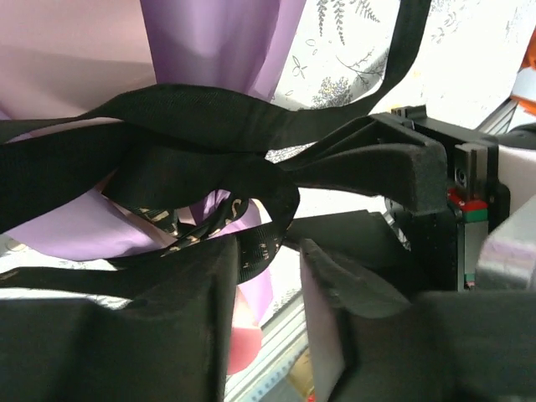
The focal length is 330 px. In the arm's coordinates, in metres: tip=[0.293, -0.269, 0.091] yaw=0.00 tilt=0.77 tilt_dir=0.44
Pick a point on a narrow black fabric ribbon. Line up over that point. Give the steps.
Narrow black fabric ribbon: pixel (185, 141)
Where the gripper would land: (225, 211)
Gap right in the picture ~ -0.018 m
Gap up in the picture ~ 0.045 m
Picture right, in the arm's axes = (cos(yaw), sin(yaw)) = (cos(0.00), sin(0.00)) = (1.000, 0.000)
Picture up, in the arm's axes = (-sin(yaw), cos(yaw)) = (0.000, 1.000)
Move = gap right * picture right + gap up * picture up = -0.018 * (1.000, 0.000) + 0.045 * (0.000, 1.000) = (-0.018, 0.045) m
Goal = tip + move = (0.293, -0.269) + (-0.018, 0.045) = (0.275, -0.224) m
Distance to move = sqrt((-0.018)**2 + 0.045**2) = 0.048 m
Lined up before moving (within 0.02 m)? 0.048 >= 0.02, so no
